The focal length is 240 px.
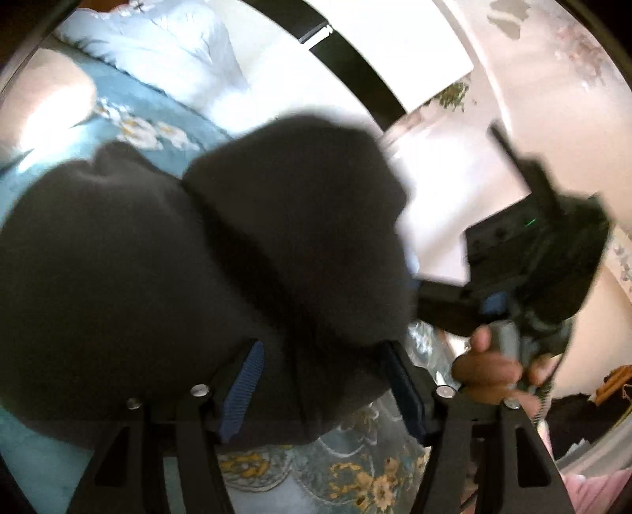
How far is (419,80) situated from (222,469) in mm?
2268

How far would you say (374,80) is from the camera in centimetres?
133.2

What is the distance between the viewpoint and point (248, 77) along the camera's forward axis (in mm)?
1175

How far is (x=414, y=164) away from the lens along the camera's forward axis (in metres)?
2.775

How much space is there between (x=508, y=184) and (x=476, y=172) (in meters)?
0.421

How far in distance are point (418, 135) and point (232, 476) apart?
151.43 inches

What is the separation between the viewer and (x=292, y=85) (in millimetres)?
1293

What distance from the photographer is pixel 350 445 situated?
0.606ft

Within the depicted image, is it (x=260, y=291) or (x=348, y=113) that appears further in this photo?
(x=348, y=113)

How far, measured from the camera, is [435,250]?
2.188 metres

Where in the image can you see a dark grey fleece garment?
(205,257)

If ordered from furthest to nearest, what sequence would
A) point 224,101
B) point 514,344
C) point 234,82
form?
point 234,82
point 224,101
point 514,344

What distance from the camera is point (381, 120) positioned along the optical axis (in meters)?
1.601

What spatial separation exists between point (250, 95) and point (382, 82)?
109.7cm

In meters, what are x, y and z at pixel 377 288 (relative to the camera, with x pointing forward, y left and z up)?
(0.122, -0.029, -0.006)

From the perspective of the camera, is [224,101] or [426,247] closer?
[224,101]

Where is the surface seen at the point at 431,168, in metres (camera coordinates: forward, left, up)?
(2.557, -1.382, 1.355)

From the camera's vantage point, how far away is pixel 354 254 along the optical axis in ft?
0.387
